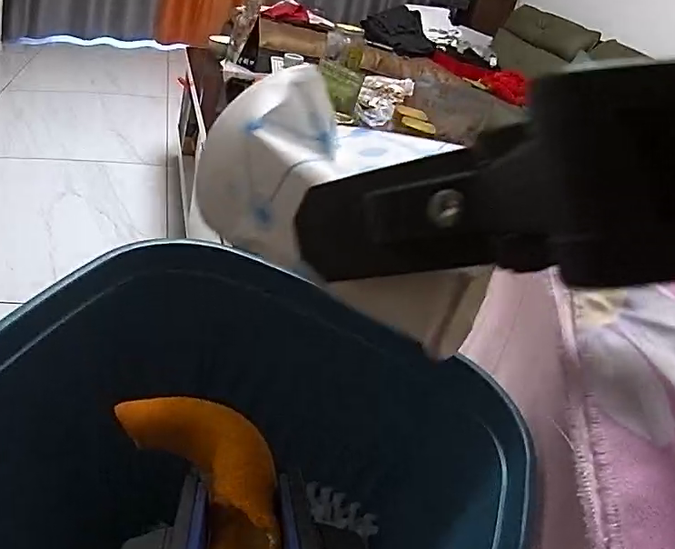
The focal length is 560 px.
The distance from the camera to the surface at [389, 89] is 46.8 inches.
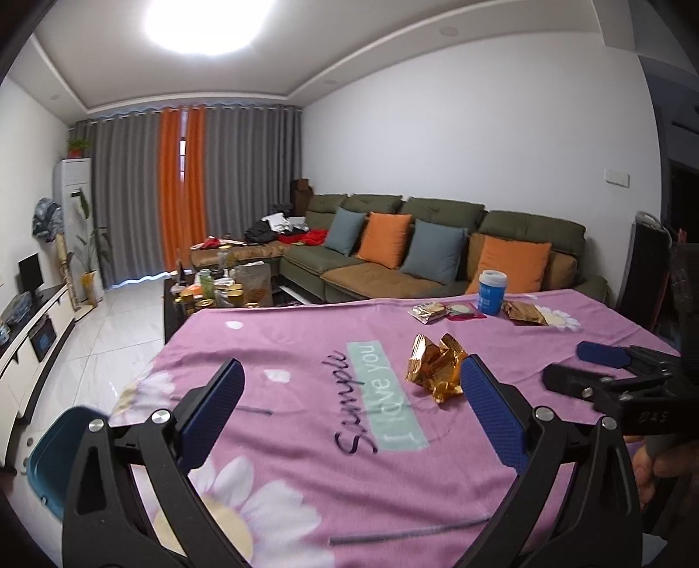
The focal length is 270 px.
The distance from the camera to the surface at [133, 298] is 86.9 inches.
